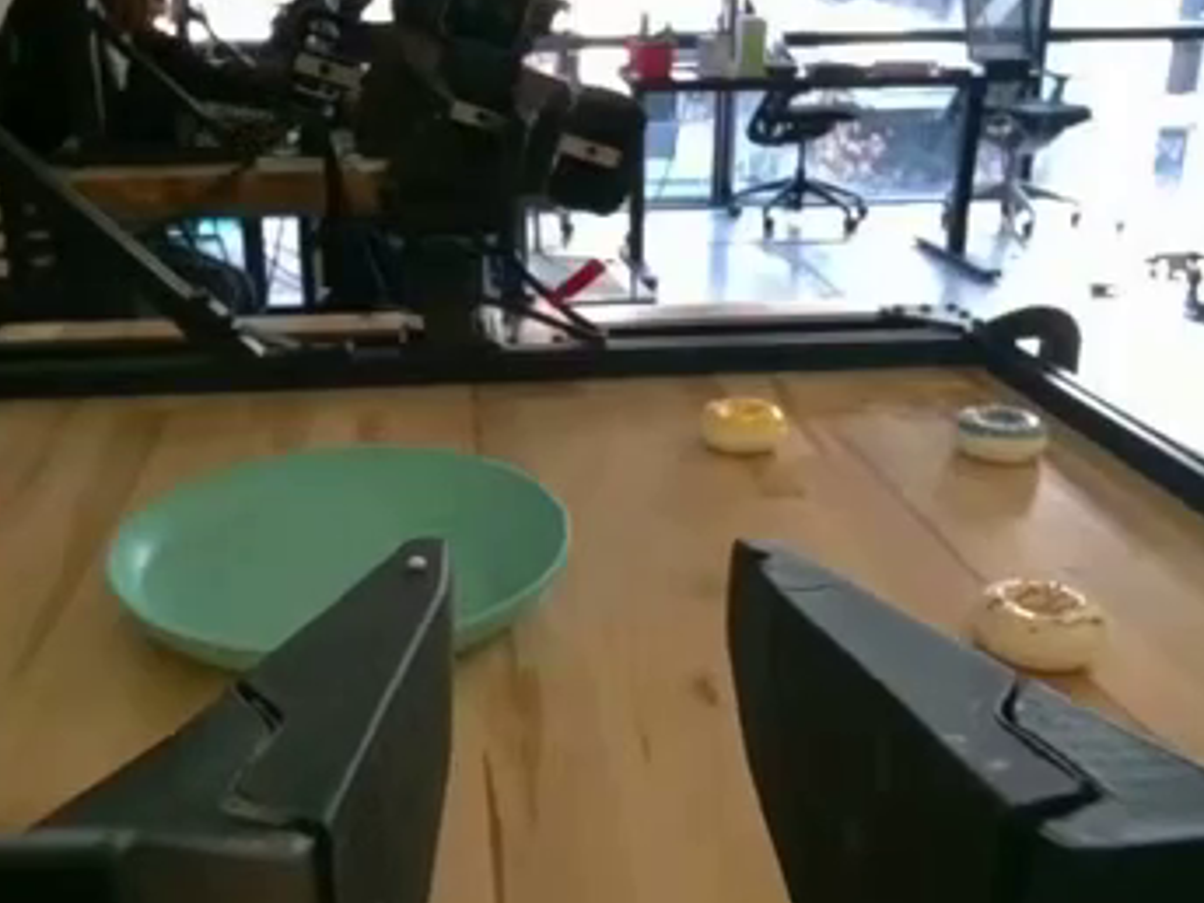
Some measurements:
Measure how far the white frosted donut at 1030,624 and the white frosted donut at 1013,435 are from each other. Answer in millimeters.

217

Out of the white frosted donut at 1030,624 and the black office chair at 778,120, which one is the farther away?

black office chair

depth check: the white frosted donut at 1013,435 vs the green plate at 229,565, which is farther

white frosted donut

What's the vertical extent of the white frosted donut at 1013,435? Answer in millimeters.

16

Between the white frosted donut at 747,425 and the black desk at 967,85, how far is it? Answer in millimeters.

4342

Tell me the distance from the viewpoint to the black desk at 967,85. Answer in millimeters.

4450

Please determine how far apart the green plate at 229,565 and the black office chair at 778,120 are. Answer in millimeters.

4396

